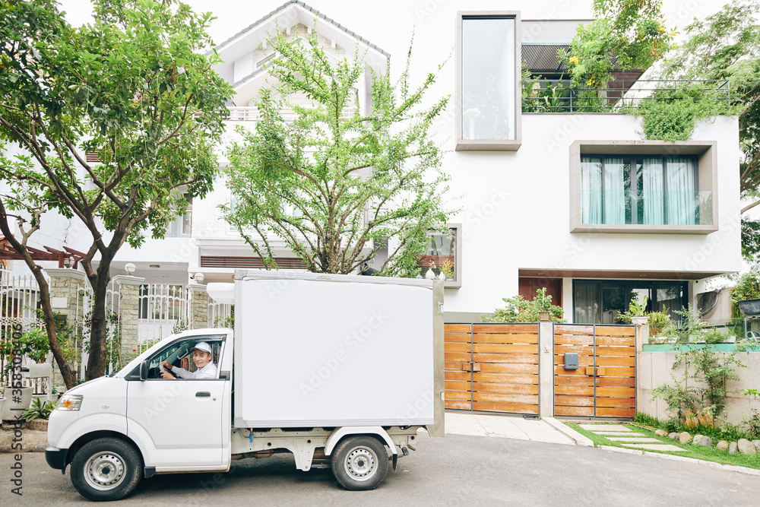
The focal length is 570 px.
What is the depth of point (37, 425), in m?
9.797
